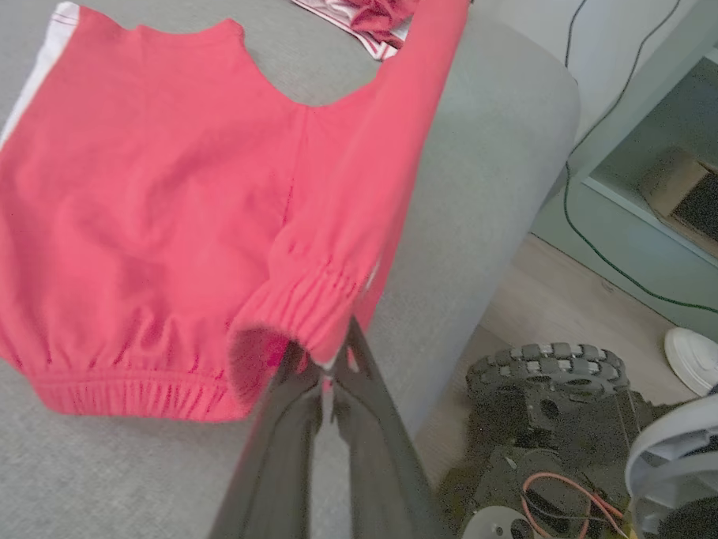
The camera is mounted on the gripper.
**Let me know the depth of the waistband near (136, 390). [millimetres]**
approx. 150 millimeters

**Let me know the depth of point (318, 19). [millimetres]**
approx. 393 millimeters

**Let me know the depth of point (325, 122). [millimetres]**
approx. 292 millimeters

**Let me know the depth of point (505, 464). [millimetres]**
approx. 472 millimeters

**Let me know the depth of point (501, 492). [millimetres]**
approx. 446 millimeters

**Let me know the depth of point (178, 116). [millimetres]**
approx. 248 millimeters

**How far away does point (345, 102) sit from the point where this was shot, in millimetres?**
approx. 311 millimeters

